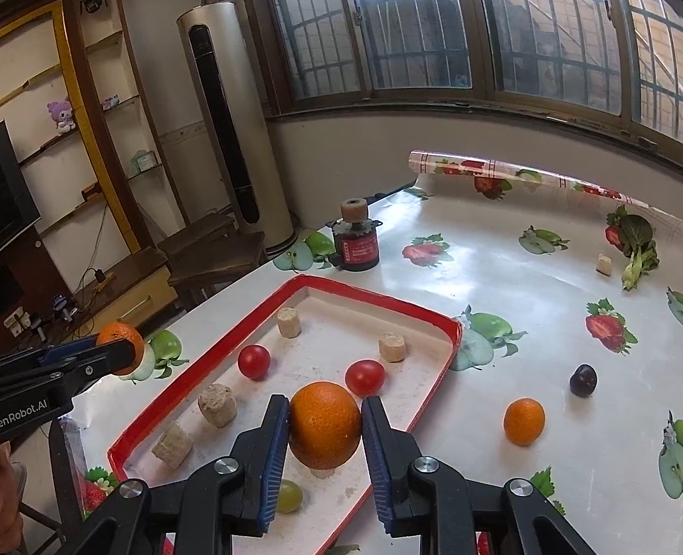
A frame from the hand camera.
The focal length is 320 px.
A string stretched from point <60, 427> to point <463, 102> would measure 158.5 cm.
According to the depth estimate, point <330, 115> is 164.4 cm from the camera.
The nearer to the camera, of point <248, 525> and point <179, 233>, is point <248, 525>.
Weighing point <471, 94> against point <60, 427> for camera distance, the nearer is point <60, 427>.
